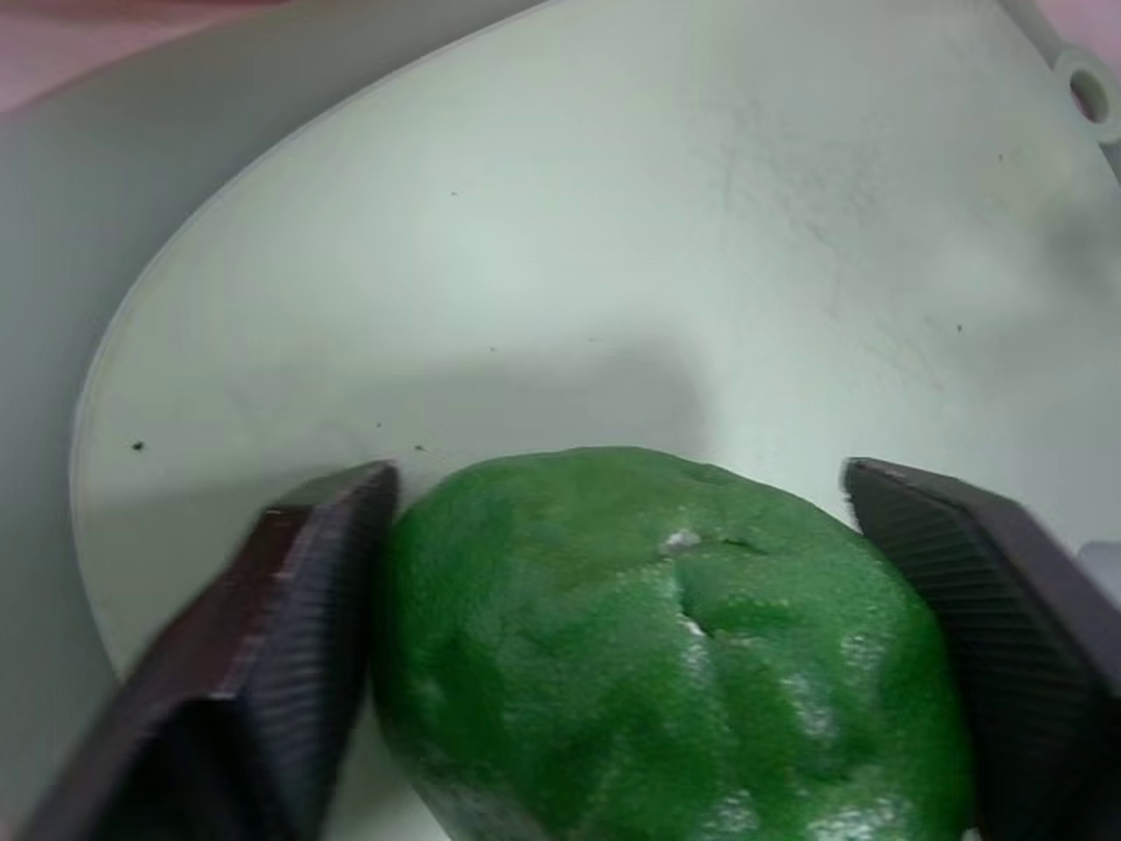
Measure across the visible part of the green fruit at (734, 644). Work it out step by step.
Actual size ≈ 5.9 cm
Edges: (377, 644), (941, 644)
Apparent size = 941 − 377 = 564 px
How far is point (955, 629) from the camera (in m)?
0.072
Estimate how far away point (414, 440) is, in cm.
11.3
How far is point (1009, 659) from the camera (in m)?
0.064
